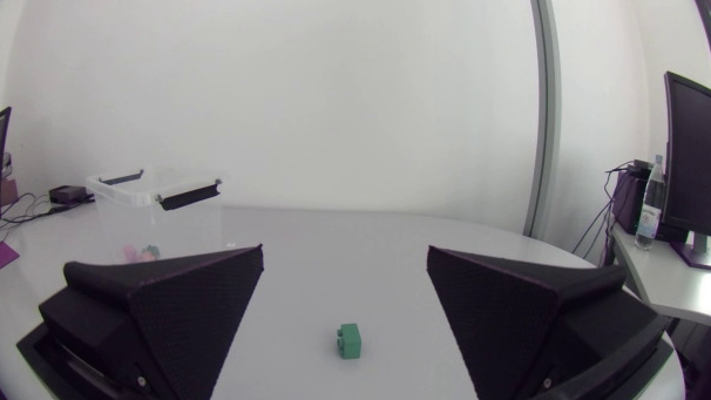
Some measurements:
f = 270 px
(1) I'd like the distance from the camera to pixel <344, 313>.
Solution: 35.6 cm from the camera.
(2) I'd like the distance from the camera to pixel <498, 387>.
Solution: 5.2 cm from the camera.
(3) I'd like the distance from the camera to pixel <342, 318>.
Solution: 34.6 cm from the camera.
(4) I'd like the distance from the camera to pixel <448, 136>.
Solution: 78.0 cm from the camera.
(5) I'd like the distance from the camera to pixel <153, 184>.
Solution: 47.4 cm from the camera.
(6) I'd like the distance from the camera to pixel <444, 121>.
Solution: 76.7 cm from the camera.
